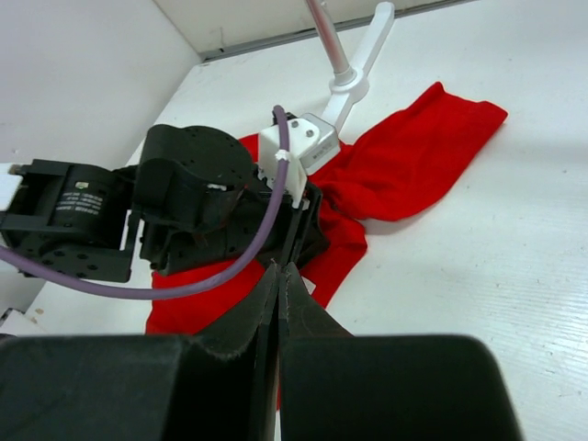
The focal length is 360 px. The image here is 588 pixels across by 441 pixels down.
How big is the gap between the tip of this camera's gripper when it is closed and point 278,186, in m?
0.126

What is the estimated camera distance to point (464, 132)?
1.381 ft

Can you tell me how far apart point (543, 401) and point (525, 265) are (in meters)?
0.111

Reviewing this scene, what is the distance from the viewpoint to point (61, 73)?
2.405 ft

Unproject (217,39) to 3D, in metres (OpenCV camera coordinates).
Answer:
(-0.193, -0.454, 0.888)

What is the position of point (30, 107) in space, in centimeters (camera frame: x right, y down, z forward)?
(-52.0, -22.6, 70.4)

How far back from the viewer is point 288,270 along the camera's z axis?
136mm

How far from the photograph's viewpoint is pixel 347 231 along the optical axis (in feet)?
1.343

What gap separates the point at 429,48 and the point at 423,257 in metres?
0.347

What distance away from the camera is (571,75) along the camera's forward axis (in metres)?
0.401

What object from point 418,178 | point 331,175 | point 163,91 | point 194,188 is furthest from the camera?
point 163,91

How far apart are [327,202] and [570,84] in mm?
297

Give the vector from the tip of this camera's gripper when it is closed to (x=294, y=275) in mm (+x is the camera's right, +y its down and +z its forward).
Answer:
(5, -1, -19)

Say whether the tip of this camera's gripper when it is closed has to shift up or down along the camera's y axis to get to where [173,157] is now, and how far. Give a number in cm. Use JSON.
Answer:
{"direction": "up", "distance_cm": 5.9}

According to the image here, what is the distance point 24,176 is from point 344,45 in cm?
57.0

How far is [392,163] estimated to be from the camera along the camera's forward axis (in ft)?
1.461

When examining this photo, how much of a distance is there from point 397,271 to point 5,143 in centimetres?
75.4

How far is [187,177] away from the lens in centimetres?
22.0

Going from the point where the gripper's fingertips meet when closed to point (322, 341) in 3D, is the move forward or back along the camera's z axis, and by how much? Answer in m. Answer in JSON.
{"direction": "back", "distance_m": 0.114}

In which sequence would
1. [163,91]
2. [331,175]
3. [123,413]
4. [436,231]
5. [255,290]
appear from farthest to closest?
1. [163,91]
2. [331,175]
3. [436,231]
4. [255,290]
5. [123,413]

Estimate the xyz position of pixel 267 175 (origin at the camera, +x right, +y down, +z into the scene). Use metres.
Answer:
(-0.024, -0.042, 0.316)

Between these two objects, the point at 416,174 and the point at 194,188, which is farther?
the point at 416,174

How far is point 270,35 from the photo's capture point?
31.95 inches

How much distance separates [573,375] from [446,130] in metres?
0.283

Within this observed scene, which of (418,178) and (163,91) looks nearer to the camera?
(418,178)

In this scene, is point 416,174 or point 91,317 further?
point 91,317

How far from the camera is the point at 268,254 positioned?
33.9cm
